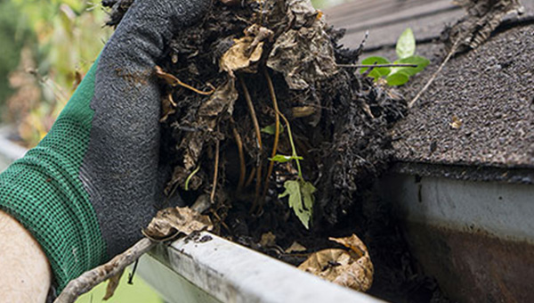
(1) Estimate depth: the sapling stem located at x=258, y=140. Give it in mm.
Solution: 517 mm
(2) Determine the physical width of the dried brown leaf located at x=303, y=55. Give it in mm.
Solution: 42 mm
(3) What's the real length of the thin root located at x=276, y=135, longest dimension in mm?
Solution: 100 mm
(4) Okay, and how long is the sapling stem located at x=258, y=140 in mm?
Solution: 94 mm
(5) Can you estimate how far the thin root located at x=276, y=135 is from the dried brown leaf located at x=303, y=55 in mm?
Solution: 60 mm
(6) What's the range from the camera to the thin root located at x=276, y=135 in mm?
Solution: 516 mm
